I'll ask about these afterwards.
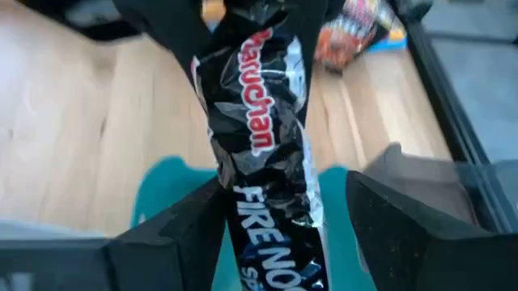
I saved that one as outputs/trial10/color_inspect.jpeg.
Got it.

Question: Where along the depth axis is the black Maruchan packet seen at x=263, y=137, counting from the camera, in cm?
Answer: Looking through the camera, the black Maruchan packet seen at x=263, y=137 is about 8.6 centimetres away.

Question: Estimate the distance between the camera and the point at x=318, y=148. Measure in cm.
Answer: The distance between the lens and the point at x=318, y=148 is 34.5 centimetres.

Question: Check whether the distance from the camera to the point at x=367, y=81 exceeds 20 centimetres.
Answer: Yes.

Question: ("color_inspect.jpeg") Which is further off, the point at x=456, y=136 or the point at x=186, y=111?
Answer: Between the point at x=456, y=136 and the point at x=186, y=111, the object deeper in the scene is the point at x=456, y=136.

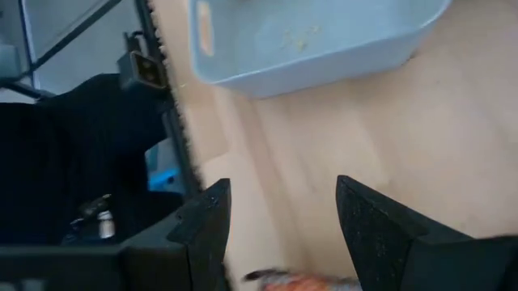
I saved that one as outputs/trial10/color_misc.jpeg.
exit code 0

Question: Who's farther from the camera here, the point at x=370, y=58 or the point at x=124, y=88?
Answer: Between the point at x=124, y=88 and the point at x=370, y=58, the one that lies farther from the camera is the point at x=124, y=88.

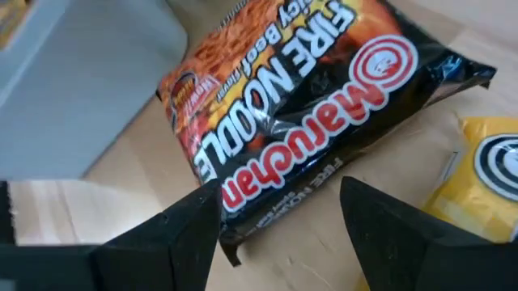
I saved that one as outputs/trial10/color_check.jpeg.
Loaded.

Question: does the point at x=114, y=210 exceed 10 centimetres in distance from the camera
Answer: Yes.

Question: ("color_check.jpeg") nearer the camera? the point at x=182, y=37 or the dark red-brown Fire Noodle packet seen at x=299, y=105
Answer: Comparing the point at x=182, y=37 with the dark red-brown Fire Noodle packet seen at x=299, y=105, the nearer to the camera is the dark red-brown Fire Noodle packet seen at x=299, y=105.

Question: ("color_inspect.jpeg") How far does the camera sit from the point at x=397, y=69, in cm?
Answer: The point at x=397, y=69 has a depth from the camera of 44.1 centimetres.

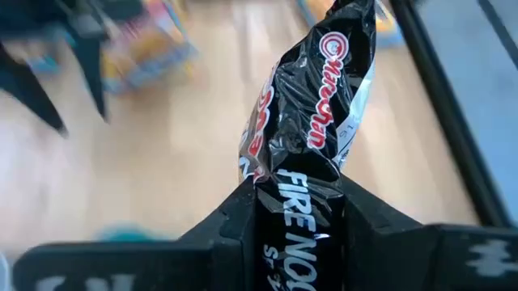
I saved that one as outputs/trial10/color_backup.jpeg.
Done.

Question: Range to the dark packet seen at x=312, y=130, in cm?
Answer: The dark packet seen at x=312, y=130 appears at a camera distance of 8.4 centimetres.

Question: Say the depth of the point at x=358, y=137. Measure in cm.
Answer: The camera depth at the point at x=358, y=137 is 31.8 centimetres.

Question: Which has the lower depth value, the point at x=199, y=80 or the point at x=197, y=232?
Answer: Comparing the point at x=199, y=80 with the point at x=197, y=232, the nearer to the camera is the point at x=197, y=232.

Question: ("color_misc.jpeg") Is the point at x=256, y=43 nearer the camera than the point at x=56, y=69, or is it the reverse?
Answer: Depth-wise, of the point at x=256, y=43 and the point at x=56, y=69, the nearer is the point at x=256, y=43.

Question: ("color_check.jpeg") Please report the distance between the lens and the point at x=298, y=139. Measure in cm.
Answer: Judging by eye, the point at x=298, y=139 is 10.3 centimetres from the camera.

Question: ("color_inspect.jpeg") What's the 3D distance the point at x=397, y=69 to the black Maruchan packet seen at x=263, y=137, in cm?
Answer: The Euclidean distance from the point at x=397, y=69 to the black Maruchan packet seen at x=263, y=137 measures 44.2 centimetres.

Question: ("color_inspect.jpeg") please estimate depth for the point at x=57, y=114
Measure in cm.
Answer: The distance from the camera to the point at x=57, y=114 comes out to 29.3 centimetres.

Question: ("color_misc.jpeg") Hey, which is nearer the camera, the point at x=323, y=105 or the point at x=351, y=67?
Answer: For the point at x=323, y=105 versus the point at x=351, y=67, closer to the camera is the point at x=351, y=67.

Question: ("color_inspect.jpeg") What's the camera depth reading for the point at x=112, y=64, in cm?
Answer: The point at x=112, y=64 has a depth from the camera of 33.4 centimetres.

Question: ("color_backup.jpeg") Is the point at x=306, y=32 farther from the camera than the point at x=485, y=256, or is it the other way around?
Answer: Depth comparison of the point at x=306, y=32 and the point at x=485, y=256: the farther is the point at x=306, y=32.

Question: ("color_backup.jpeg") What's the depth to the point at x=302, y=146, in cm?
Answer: Measured from the camera, the point at x=302, y=146 is 8.3 centimetres away.

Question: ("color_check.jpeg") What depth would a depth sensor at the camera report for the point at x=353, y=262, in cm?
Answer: From the lens, the point at x=353, y=262 is about 11.0 centimetres away.

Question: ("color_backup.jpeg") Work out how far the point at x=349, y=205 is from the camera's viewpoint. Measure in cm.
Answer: Judging by eye, the point at x=349, y=205 is 7.5 centimetres from the camera.

